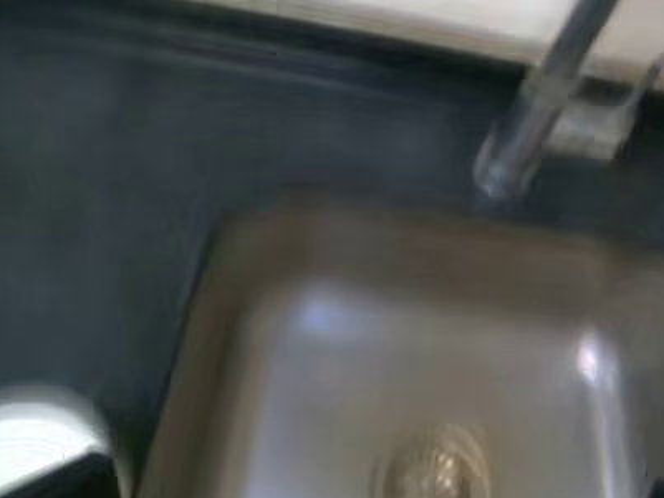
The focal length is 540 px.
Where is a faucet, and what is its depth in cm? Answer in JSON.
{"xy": [512, 148], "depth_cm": 41.1}
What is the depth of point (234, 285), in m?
0.38
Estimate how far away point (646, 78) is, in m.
0.37
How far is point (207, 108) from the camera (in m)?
0.42
